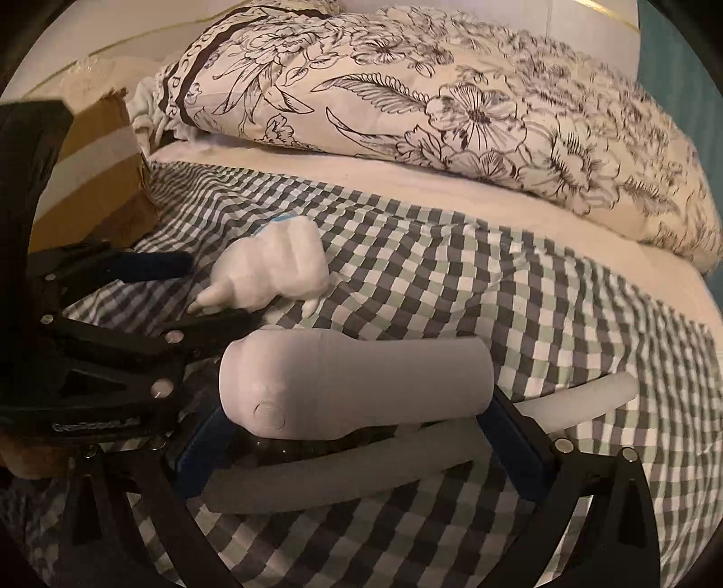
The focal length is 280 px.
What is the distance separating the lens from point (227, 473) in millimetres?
88

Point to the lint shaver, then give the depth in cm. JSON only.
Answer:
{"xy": [361, 384], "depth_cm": 8.6}

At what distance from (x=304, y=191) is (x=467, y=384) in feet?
0.729

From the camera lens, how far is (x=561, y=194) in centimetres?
22.4

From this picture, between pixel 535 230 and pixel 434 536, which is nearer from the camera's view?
pixel 434 536

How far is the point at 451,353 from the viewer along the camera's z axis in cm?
9.4

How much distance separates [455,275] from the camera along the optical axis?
0.164 metres

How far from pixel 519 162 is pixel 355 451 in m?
0.282

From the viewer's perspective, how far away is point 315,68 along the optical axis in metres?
0.240

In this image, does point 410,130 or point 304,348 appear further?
point 410,130

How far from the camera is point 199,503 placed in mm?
84

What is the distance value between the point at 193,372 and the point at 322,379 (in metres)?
0.086

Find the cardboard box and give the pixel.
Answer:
(90, 181)

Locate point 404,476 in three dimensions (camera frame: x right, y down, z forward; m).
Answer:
(0.017, 0.066, 0.091)

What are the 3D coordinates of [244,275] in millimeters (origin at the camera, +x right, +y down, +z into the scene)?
(-58, -14, 131)

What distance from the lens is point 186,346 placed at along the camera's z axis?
9.8cm

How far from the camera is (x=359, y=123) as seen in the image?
25.5cm

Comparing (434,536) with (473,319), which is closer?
(434,536)

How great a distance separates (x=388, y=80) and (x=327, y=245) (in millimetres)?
206
